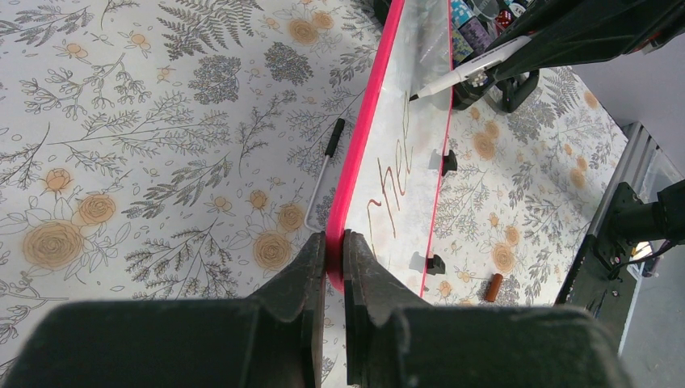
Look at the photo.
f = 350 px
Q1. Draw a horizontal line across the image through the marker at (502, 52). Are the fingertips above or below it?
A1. Below.

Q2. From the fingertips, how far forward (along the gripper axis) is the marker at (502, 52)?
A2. 132 mm.

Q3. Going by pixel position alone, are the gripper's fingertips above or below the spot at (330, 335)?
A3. Above.

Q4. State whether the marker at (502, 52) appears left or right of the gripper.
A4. Right.

